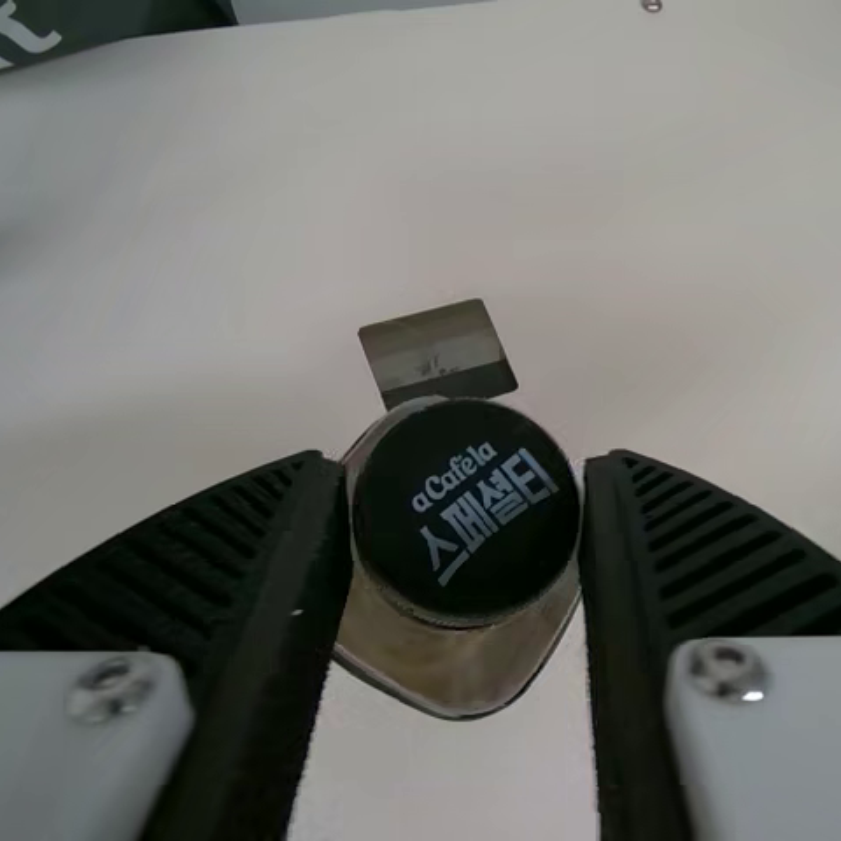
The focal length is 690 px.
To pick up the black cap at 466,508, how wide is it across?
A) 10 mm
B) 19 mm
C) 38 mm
C)
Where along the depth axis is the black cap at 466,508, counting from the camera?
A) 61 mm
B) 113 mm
B)
